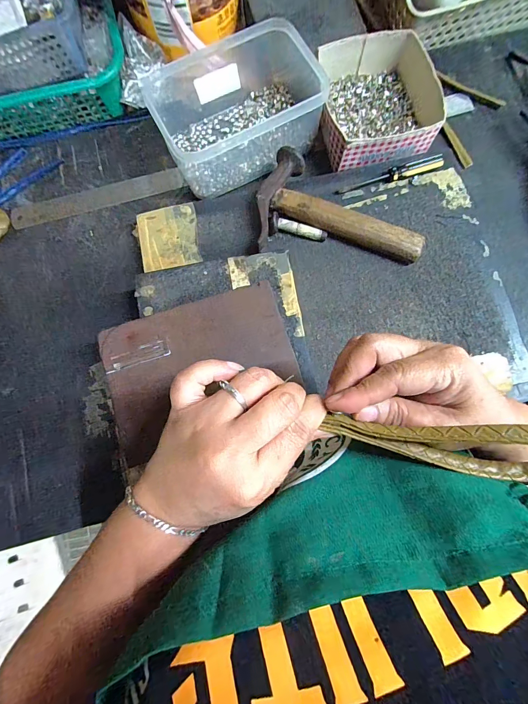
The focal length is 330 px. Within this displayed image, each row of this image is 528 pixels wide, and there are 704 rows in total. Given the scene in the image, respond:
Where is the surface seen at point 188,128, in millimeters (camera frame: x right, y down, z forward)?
(-102, -301, 445)

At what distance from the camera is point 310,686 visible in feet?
0.451

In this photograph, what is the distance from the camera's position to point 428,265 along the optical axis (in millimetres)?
393

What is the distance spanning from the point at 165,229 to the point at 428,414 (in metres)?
0.353

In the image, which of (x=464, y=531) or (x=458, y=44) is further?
(x=458, y=44)

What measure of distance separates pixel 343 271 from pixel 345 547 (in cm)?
30.2

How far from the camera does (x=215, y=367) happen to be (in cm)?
18.3

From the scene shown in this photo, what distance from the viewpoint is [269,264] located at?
353 mm

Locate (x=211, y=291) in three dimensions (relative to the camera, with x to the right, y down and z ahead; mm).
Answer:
(-56, -64, 348)

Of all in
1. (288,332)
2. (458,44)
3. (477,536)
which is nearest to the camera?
(477,536)

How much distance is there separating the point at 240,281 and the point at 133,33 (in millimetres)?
354

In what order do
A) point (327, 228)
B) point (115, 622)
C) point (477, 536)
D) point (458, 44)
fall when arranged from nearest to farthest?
point (477, 536) → point (115, 622) → point (327, 228) → point (458, 44)

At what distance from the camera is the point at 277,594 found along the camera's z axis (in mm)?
157

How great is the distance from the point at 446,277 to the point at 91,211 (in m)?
0.456

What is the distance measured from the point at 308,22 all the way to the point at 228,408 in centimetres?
56.8

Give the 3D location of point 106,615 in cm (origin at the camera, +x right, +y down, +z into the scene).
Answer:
(-8.8, 14.7, 18.5)

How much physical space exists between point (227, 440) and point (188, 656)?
93 millimetres

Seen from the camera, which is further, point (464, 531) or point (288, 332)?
point (288, 332)

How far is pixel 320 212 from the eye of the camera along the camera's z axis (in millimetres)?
381

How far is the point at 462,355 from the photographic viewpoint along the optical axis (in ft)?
0.594

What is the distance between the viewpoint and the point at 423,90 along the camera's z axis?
41.1 centimetres

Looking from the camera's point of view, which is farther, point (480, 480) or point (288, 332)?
point (288, 332)

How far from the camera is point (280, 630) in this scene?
5.97 inches
